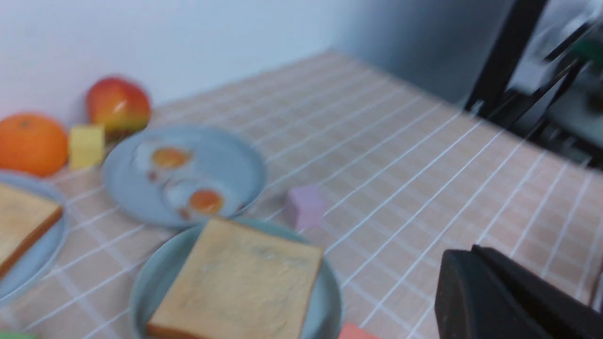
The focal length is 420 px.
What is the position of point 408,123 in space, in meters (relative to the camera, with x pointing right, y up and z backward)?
(0.184, 0.091, -0.750)

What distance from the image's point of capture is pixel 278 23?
0.764 meters

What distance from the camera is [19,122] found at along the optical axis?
462 mm

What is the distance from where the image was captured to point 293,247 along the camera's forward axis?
1.319 ft

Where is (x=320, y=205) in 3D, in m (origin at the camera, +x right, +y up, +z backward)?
(0.019, -0.035, -0.483)

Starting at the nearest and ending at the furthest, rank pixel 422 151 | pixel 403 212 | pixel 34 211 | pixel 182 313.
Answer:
pixel 182 313, pixel 34 211, pixel 403 212, pixel 422 151

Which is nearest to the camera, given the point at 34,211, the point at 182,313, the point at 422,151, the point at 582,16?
the point at 182,313

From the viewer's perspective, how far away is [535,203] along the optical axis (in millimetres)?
623

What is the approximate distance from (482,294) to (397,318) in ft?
1.143

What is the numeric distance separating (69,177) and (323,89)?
46.3cm

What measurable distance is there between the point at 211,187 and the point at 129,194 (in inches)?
3.59

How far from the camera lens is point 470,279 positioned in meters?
0.098

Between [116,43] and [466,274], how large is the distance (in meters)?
0.551

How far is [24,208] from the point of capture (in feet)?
1.311

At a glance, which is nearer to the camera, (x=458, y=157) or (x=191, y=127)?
(x=191, y=127)

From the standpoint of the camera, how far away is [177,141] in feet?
1.868

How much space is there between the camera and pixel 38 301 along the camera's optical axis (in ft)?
1.204

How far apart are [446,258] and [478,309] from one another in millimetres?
22

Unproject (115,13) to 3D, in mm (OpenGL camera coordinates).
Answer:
(-227, 194, -515)

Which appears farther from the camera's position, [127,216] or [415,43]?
[415,43]

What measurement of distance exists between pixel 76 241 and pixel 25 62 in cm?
20.9

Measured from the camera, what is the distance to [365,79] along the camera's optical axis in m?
0.869
